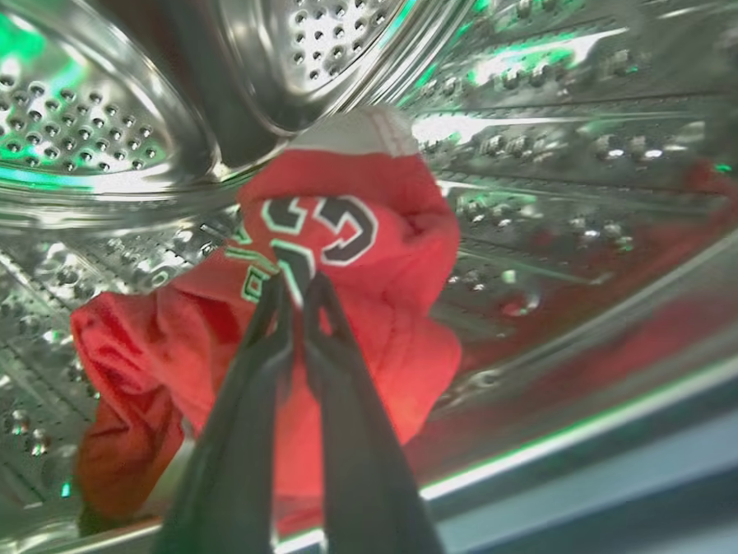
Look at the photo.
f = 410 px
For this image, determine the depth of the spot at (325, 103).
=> 35.4 centimeters
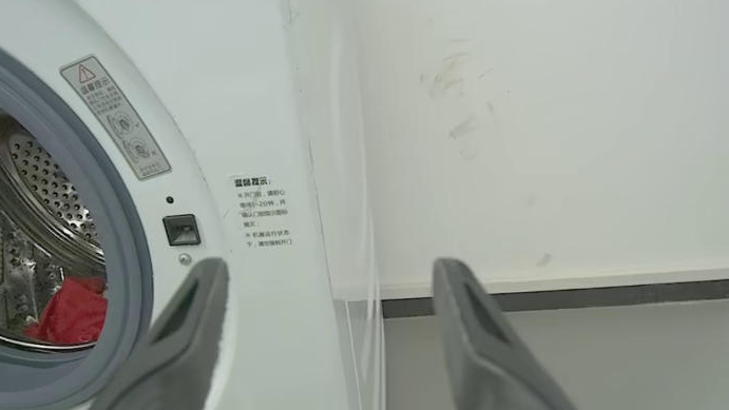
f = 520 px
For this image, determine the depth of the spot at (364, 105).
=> 89.6 centimeters
